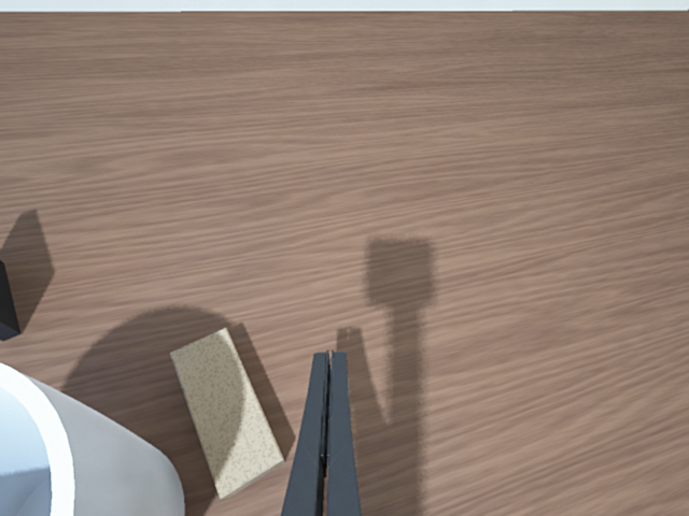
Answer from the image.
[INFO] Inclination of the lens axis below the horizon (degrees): 56
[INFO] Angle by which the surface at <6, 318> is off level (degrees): 90
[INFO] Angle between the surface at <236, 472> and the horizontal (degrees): 0
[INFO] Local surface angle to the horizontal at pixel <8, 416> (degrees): 87
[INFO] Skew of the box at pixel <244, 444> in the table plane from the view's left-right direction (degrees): 59
